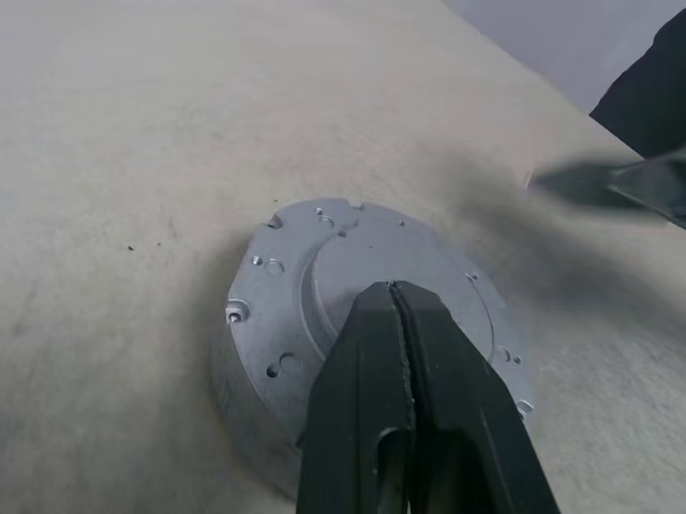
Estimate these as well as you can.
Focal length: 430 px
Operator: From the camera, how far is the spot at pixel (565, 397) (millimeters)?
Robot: 175 mm.
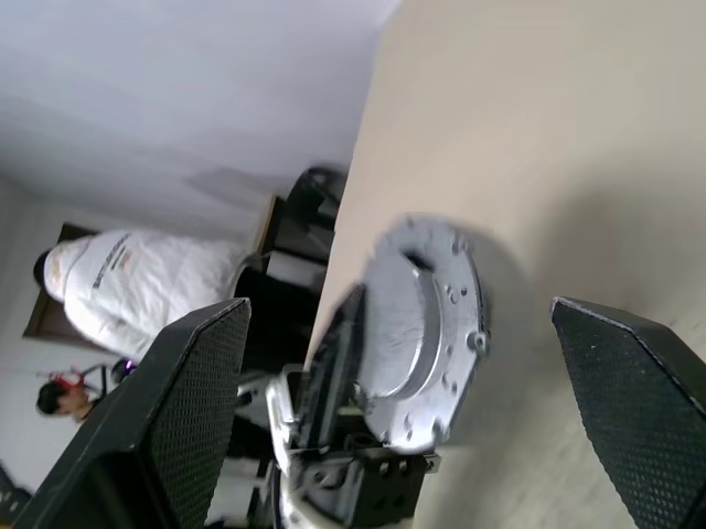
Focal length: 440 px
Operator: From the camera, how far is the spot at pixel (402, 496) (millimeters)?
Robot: 194 mm.
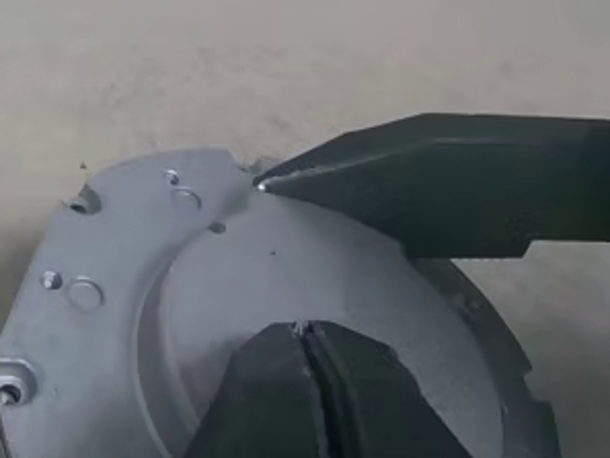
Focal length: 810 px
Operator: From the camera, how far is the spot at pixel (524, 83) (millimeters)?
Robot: 335 mm.
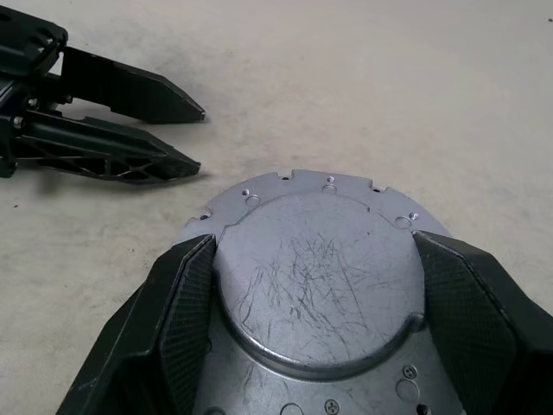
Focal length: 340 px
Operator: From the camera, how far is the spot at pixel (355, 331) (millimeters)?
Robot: 82 mm.
